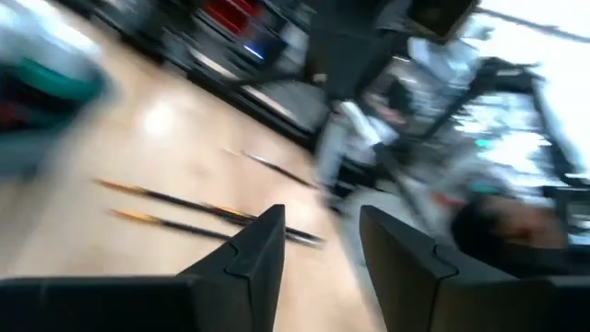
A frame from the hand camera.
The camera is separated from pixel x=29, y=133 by 18.7 cm.
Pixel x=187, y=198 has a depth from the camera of 30.5 cm.
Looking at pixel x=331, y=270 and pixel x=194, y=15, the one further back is pixel x=194, y=15.
